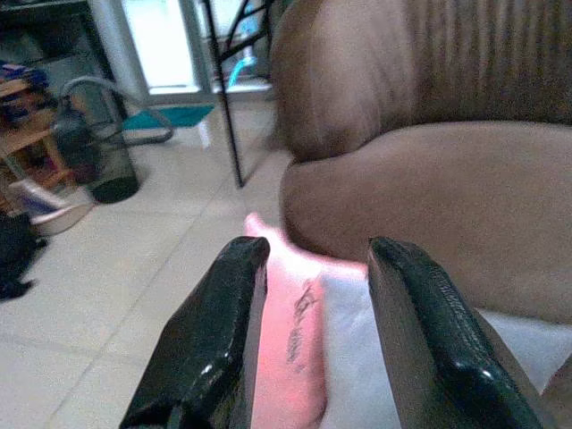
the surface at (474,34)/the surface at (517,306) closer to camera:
The surface at (517,306).
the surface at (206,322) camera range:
6.4 cm.
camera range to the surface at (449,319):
6.3 cm.
